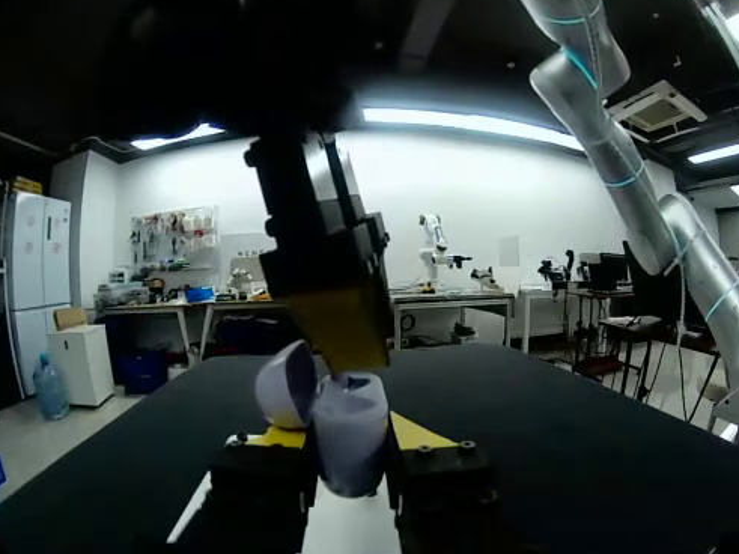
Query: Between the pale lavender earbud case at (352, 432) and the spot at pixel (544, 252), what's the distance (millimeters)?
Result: 3781
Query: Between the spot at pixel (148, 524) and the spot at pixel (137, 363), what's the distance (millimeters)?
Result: 2683
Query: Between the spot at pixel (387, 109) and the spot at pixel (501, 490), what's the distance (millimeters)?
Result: 3006
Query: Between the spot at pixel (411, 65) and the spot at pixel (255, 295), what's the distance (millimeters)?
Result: 2655
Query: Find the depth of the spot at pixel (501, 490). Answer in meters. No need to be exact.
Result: 0.20
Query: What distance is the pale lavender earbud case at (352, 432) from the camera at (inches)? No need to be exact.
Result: 3
